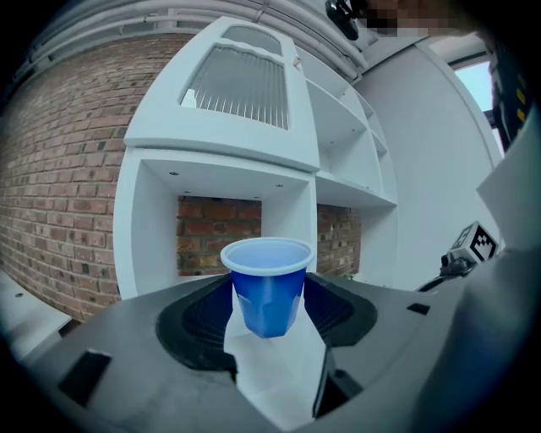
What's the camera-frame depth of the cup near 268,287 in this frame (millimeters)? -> around 72 millimeters
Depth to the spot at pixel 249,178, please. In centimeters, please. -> around 20.8 centimeters
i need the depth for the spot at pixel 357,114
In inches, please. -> around 18.1 inches
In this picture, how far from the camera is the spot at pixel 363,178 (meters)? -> around 0.477 meters
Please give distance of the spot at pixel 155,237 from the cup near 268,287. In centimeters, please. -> around 22.2 centimeters
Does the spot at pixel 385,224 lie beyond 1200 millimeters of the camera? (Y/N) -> N
